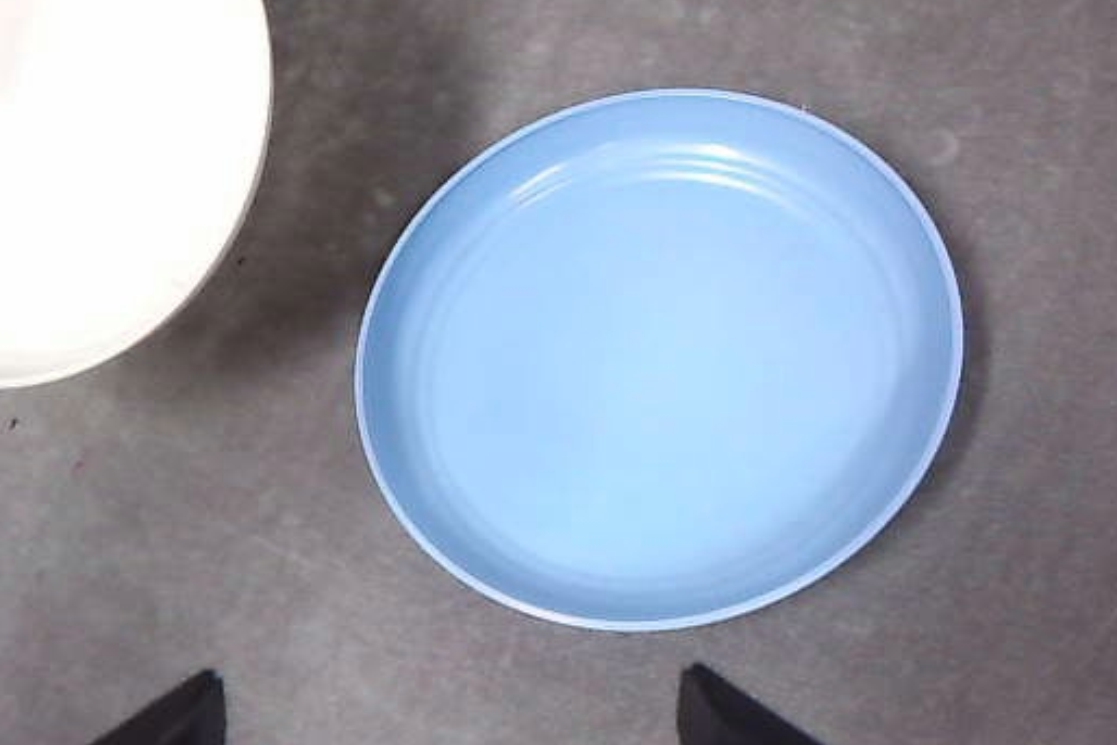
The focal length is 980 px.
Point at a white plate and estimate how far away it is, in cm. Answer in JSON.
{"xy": [9, 155], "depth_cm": 36.5}
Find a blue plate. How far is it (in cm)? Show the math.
Pixel: (661, 363)
Edges: (355, 360), (963, 360)
Size in the image = 963 − 355 = 608 px
Physical size ≈ 20.1 cm
Depth = focal length × physical size ÷ size in the image = 980 × 20.1 ÷ 608 = 32.4 cm
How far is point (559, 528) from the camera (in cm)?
33.7
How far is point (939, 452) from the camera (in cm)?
31.5
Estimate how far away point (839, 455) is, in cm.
31.6
